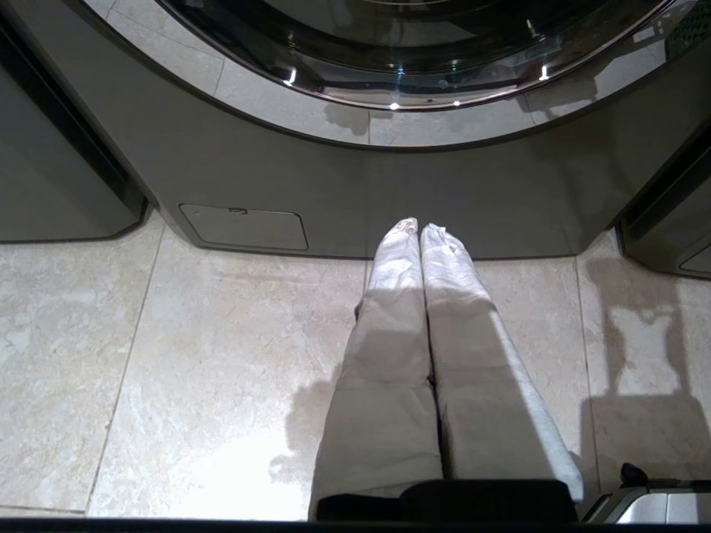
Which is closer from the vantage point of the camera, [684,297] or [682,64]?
[682,64]

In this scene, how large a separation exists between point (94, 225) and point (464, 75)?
59.1 cm

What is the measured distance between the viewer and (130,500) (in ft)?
2.18

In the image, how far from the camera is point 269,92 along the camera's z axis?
0.44 meters

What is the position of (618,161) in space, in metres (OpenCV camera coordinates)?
(0.285, -0.113, 0.526)

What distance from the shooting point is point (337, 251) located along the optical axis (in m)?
0.75

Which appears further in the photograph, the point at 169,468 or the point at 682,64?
the point at 169,468

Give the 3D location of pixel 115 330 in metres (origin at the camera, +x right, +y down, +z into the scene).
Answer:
(-0.360, 0.096, 0.757)

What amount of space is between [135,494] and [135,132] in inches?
18.45

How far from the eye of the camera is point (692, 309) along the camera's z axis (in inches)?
29.01

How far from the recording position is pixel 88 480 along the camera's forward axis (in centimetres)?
67.7

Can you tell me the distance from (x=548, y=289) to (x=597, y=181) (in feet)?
0.79

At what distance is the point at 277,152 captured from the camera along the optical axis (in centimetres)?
52.8

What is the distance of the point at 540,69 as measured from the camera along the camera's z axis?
1.347ft

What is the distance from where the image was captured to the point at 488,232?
67.7cm

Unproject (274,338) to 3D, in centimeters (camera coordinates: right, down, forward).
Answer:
(-12.0, 10.7, 74.4)

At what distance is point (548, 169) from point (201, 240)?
19.69 inches

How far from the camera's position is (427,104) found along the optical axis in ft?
1.45

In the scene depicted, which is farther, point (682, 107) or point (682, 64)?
point (682, 107)

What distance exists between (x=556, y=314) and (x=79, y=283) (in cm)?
73.8

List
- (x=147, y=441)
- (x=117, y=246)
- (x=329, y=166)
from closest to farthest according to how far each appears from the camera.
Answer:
(x=329, y=166), (x=147, y=441), (x=117, y=246)

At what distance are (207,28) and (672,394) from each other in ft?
2.41

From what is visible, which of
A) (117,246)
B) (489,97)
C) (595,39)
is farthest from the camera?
(117,246)
